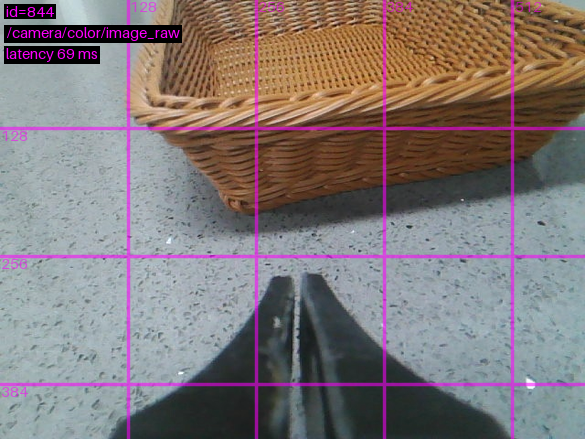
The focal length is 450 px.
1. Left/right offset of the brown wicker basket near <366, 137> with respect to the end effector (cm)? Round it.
right: 3cm
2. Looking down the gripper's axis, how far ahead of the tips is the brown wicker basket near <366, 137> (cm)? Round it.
approx. 9cm
